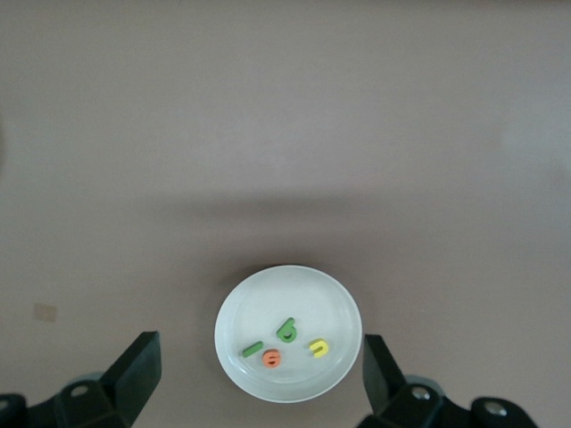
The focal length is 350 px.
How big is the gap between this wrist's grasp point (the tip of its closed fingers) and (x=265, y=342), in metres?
0.342

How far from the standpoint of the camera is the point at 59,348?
47.3 cm

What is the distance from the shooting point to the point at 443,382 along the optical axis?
512mm

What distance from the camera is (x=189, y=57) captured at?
17.11 inches

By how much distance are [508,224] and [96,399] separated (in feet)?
1.756

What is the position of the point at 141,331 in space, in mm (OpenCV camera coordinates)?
(-204, 161, 477)

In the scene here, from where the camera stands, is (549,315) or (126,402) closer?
(126,402)

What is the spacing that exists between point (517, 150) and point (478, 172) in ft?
0.202

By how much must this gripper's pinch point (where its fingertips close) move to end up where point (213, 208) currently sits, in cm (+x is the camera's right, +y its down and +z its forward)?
(-8.8, -6.9, 29.7)

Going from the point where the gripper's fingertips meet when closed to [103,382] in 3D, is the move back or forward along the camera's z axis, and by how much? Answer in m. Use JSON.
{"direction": "back", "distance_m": 0.050}

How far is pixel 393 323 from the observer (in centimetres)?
49.6

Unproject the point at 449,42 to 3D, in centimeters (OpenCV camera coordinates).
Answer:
(21.2, -22.8, 45.0)

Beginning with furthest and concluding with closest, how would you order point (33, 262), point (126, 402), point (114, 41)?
point (33, 262) > point (114, 41) > point (126, 402)

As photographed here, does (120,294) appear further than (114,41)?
Yes

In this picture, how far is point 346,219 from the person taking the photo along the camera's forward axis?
47.3cm

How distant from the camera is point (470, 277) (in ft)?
1.620

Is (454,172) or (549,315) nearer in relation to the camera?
(454,172)

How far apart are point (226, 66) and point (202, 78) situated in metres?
0.035

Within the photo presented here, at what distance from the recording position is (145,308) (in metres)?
0.473

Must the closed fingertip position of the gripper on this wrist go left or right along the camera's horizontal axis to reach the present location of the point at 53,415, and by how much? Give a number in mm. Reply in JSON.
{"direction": "left", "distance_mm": 56}

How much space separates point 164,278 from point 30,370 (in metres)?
0.229

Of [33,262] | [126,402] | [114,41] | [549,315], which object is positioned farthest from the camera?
[549,315]

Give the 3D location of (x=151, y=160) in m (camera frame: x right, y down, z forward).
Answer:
(-0.178, -0.071, 0.448)

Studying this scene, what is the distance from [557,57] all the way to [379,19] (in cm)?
24.7

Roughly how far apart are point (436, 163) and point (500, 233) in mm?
140

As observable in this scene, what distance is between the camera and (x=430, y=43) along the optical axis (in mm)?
448

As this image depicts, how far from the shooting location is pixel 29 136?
43.6 cm
